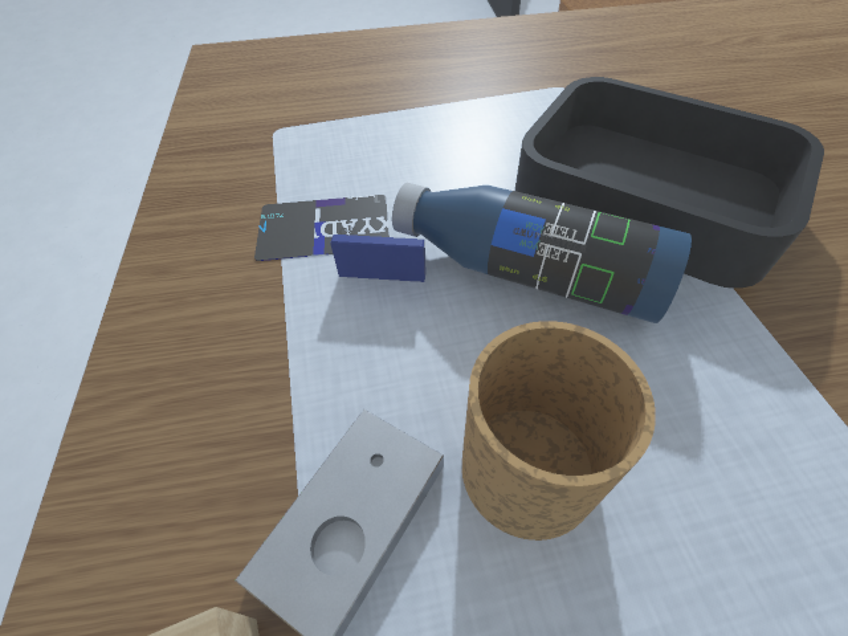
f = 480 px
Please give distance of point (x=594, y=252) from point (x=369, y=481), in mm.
153
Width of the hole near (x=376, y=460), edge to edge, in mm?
6
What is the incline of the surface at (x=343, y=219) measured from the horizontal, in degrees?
0
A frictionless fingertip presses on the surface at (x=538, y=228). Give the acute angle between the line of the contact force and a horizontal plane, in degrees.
61
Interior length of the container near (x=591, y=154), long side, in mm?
149
